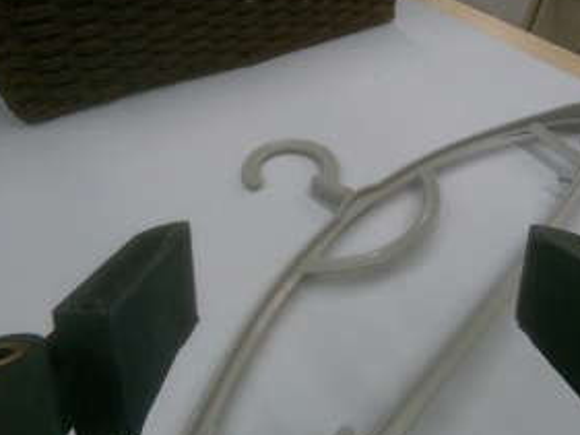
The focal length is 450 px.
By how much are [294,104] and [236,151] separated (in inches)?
2.97

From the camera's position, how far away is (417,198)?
0.290 m

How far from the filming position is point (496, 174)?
308 mm

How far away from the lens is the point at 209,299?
237 mm

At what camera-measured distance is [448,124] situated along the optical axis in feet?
1.144

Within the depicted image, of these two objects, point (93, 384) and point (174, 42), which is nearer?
point (93, 384)

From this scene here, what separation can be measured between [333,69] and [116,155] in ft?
0.678

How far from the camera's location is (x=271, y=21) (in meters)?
0.399

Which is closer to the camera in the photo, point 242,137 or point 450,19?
point 242,137

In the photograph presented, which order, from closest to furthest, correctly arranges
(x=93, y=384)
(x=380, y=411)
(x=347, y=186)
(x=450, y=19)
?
(x=93, y=384)
(x=380, y=411)
(x=347, y=186)
(x=450, y=19)

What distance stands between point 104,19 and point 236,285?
0.732 feet

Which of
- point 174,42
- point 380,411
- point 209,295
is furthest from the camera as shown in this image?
point 174,42

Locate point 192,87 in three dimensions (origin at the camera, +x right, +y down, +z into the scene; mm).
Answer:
(-81, -110, 385)

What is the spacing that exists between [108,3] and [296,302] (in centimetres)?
25.2

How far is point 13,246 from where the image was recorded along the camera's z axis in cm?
26.3

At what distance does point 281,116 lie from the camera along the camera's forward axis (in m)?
0.355

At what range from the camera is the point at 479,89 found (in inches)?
15.23

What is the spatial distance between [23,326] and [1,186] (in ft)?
0.382

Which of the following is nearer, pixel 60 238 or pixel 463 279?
pixel 463 279

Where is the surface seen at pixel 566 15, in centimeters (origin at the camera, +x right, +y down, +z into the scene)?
(106.6, -78.0, 165.8)

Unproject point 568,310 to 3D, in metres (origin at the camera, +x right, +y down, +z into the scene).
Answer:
(0.053, 0.018, 0.082)

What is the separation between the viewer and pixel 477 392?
201mm

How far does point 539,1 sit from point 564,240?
1.846m
